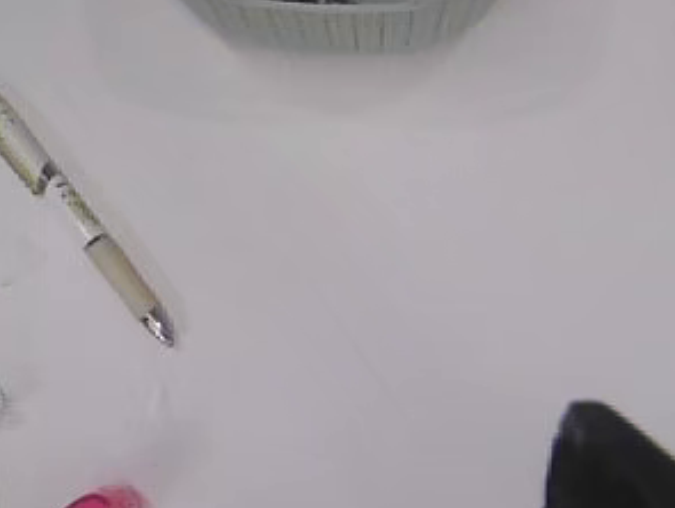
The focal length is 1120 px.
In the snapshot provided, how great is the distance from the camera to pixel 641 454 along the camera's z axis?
0.350 ft

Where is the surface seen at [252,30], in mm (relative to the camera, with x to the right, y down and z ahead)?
(-34, -91, 452)

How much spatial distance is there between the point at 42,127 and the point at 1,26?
0.174 feet

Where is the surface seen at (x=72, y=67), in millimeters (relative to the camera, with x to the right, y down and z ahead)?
(-118, -83, 492)

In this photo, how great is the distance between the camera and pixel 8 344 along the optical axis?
1.539ft

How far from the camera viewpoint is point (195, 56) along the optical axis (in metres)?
0.49

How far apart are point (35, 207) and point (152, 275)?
6.1cm

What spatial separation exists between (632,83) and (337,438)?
192mm

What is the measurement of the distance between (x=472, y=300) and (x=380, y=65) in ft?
0.36

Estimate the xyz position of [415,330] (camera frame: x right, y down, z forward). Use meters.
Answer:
(0.032, 0.031, 0.462)

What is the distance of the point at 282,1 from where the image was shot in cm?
40.9

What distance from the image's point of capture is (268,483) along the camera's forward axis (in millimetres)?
453

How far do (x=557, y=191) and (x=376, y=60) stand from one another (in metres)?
0.10

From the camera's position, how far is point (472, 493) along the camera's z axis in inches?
17.65

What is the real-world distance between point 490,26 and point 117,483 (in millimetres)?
248

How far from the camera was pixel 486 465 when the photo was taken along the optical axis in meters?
0.45

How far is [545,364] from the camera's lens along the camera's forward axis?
1.498ft

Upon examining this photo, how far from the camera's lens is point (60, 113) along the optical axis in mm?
488
